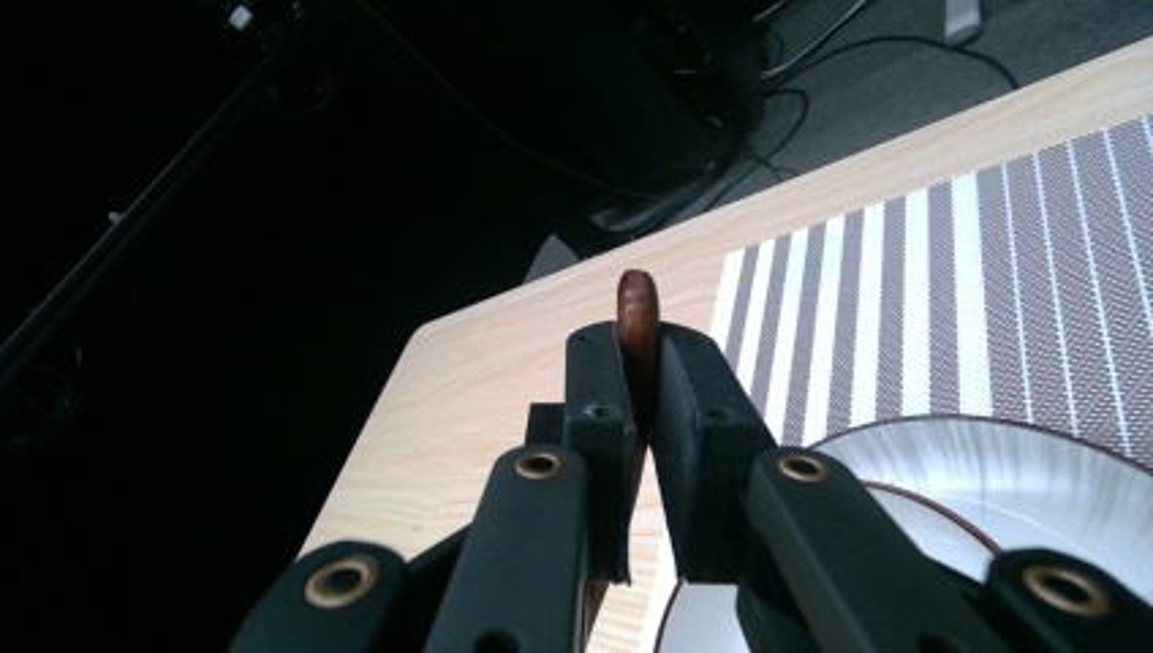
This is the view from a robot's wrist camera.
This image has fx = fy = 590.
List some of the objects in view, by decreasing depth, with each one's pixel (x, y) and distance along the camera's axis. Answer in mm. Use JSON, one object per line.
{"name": "black cable", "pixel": [39, 409], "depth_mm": 947}
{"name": "striped placemat", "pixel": [1021, 289], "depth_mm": 252}
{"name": "white plate", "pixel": [1018, 485], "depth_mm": 199}

